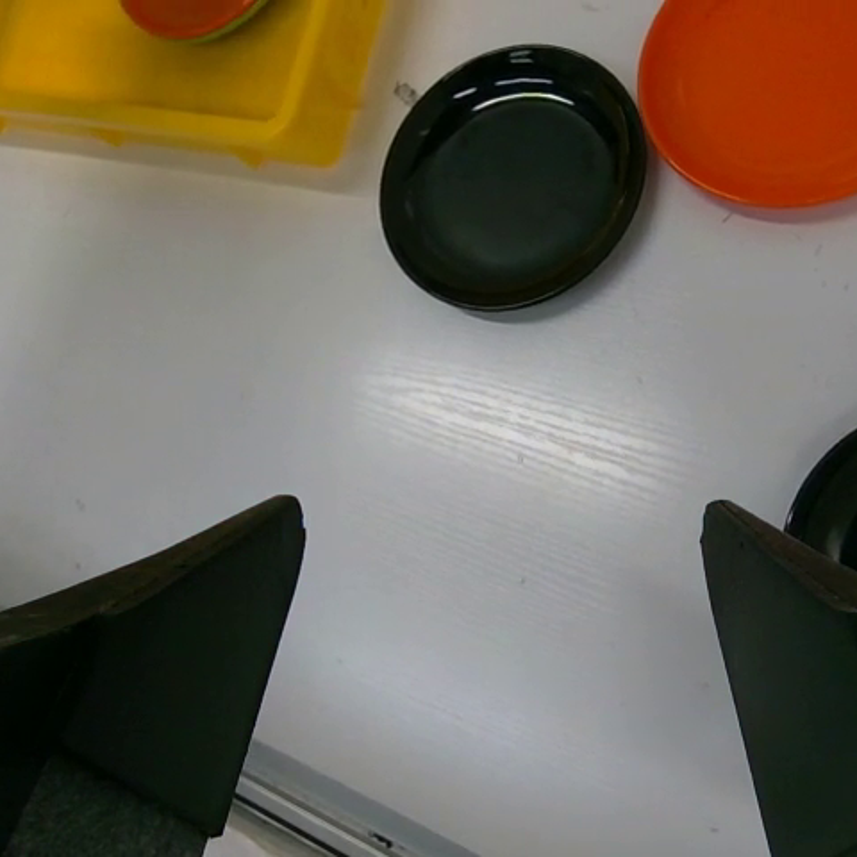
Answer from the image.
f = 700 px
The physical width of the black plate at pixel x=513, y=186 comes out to 15 centimeters.
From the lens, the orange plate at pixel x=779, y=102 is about 35 centimeters away.
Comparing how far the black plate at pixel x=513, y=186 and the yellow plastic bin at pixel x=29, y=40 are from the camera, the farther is the yellow plastic bin.
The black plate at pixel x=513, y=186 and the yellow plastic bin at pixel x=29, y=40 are 44 centimeters apart.
